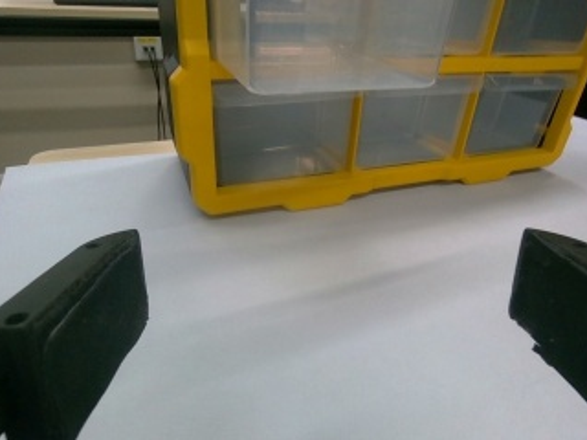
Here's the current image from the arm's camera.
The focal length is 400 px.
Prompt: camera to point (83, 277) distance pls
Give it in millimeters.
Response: Roughly 70 mm

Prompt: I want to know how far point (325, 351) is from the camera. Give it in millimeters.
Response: Roughly 212 mm

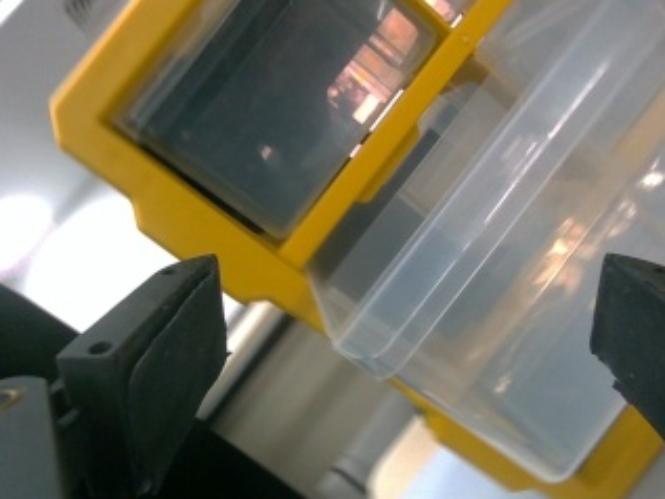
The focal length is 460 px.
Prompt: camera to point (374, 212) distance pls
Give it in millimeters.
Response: Roughly 193 mm

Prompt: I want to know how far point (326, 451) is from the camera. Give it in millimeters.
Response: Roughly 1157 mm

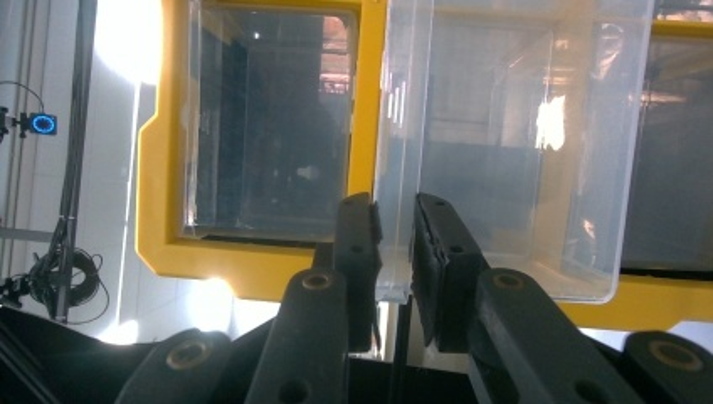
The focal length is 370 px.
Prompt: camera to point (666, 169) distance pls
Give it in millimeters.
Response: Roughly 186 mm

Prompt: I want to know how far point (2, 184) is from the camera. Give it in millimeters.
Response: Roughly 1700 mm

